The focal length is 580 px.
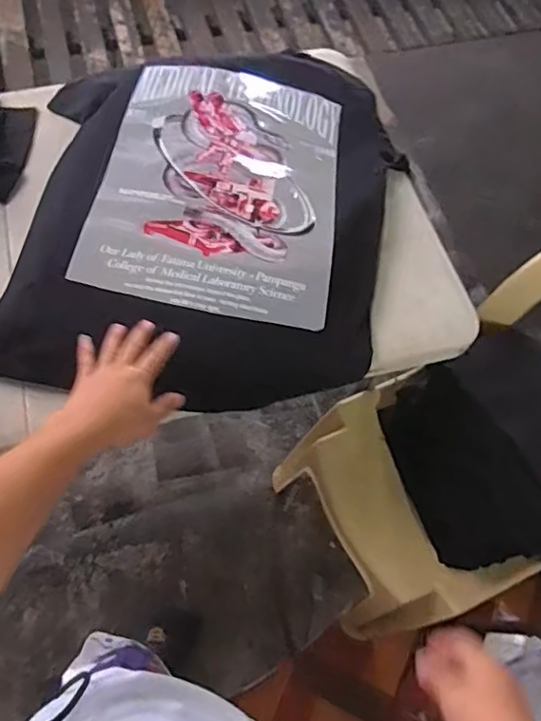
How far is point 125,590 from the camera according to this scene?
4.471ft

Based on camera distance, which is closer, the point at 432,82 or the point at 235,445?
the point at 235,445

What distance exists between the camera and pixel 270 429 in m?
1.535

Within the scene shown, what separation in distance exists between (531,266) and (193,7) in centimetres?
210.8

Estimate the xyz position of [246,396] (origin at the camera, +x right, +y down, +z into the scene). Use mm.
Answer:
(-31, 45, 737)

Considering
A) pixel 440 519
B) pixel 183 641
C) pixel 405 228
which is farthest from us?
pixel 183 641

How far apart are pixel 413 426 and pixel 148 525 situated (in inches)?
29.39

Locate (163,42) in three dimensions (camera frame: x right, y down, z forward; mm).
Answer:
(-439, -1301, 2275)

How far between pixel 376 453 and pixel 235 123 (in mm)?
617

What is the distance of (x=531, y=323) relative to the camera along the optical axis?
6.008 ft

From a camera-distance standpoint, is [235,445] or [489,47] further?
[489,47]

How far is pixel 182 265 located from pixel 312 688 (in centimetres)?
104.0

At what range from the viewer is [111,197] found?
2.569ft

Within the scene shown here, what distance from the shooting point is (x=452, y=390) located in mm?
873

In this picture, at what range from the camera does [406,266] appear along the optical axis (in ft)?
2.768

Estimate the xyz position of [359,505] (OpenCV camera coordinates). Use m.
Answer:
(0.158, 0.260, 1.067)

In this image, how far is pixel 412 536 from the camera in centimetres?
102.2

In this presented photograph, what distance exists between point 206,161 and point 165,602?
101.6cm

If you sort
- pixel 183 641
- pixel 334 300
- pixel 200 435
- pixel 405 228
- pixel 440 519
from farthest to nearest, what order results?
pixel 200 435, pixel 183 641, pixel 440 519, pixel 405 228, pixel 334 300

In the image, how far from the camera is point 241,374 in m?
0.731

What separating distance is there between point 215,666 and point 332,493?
54.7 centimetres

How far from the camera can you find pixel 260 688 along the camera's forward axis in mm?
1304

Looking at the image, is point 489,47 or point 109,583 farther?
point 489,47
